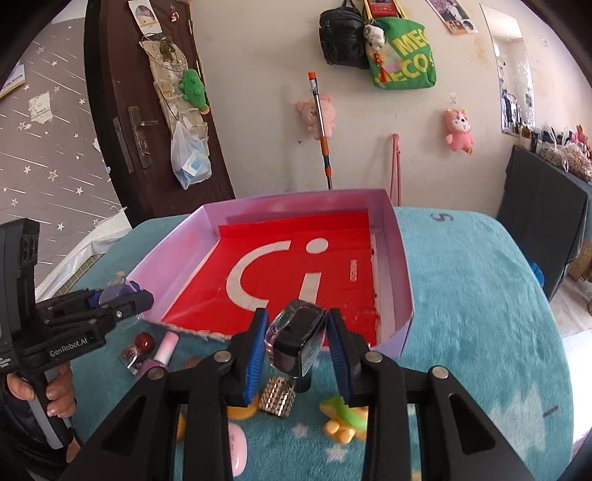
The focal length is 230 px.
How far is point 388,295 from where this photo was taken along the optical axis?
0.226 m

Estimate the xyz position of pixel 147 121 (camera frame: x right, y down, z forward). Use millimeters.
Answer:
(-572, -521, 614)

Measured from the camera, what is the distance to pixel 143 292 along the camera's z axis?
0.536 feet

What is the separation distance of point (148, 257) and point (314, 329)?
27.3 cm

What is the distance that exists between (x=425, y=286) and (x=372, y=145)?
3.489 ft

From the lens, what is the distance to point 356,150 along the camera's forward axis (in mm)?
1094

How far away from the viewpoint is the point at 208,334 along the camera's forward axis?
0.595 ft

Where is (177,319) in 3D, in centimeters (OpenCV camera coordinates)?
(-15.0, 7.8, 25.0)

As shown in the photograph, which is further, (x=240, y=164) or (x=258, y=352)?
(x=240, y=164)

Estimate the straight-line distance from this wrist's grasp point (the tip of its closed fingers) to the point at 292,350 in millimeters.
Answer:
37

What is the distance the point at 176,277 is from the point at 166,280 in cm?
2.2

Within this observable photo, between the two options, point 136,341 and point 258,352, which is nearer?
point 258,352

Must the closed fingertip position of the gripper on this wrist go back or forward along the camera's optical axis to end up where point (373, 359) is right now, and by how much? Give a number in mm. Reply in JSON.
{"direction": "back", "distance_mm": 56}

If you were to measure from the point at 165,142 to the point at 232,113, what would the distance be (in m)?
0.559

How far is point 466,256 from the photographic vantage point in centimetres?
24.4

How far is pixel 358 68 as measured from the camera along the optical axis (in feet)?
2.633

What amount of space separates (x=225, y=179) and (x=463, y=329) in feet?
4.845

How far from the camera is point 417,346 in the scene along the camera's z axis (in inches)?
6.80

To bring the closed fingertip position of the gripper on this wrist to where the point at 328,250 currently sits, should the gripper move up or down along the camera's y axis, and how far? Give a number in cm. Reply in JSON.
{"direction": "up", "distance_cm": 4.5}

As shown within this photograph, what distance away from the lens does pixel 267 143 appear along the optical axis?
120.4 centimetres

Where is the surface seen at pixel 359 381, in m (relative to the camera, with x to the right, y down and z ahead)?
(0.021, 0.042, 0.066)

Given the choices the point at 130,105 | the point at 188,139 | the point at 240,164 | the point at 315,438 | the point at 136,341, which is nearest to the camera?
the point at 315,438

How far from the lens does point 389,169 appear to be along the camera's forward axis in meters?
1.104

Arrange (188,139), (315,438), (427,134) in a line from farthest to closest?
(427,134), (188,139), (315,438)

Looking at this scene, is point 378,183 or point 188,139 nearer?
point 188,139

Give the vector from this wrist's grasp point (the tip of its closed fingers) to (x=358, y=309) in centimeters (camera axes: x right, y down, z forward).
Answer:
(6.1, 1.7, 9.1)

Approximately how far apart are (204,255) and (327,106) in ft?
3.203
